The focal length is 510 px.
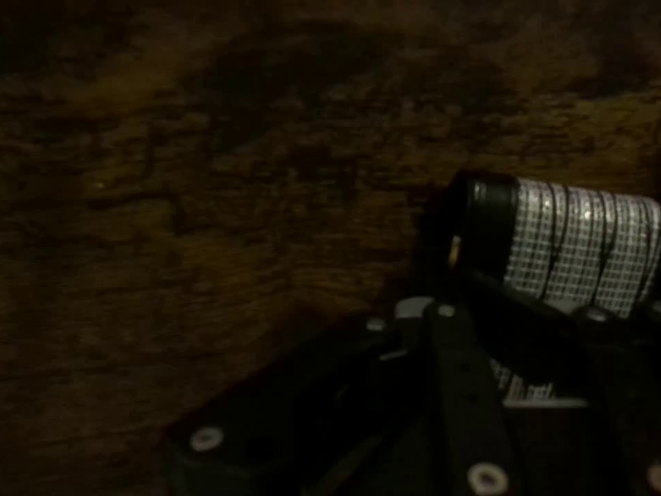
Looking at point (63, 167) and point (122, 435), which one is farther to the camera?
point (122, 435)

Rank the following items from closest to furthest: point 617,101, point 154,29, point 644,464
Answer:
point 644,464, point 154,29, point 617,101

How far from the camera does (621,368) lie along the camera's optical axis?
95mm

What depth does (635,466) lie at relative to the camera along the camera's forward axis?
6.8cm

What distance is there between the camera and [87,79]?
15.2 centimetres

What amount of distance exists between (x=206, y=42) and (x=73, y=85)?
0.040 metres

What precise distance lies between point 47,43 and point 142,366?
0.345 feet

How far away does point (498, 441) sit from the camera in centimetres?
7.4

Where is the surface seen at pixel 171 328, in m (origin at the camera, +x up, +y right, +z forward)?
(-0.028, -0.054, 0.178)

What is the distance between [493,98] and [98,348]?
158mm

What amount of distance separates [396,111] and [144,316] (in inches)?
4.28

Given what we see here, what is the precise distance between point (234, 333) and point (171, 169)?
0.197 feet

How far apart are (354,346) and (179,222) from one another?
3.30 inches

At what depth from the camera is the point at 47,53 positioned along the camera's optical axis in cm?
14.9

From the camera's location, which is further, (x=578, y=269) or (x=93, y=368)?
(x=93, y=368)

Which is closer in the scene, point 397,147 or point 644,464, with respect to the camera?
point 644,464

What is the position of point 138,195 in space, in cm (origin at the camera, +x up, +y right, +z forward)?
(1.6, -6.0, 16.3)

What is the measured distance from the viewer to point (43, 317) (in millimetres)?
171

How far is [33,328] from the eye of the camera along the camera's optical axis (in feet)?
0.564

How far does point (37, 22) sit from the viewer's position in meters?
0.146

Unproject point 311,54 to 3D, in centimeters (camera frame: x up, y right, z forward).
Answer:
(6.0, -0.6, 15.6)

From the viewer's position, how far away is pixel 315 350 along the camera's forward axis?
0.360 ft

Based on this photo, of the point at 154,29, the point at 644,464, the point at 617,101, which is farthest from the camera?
the point at 617,101
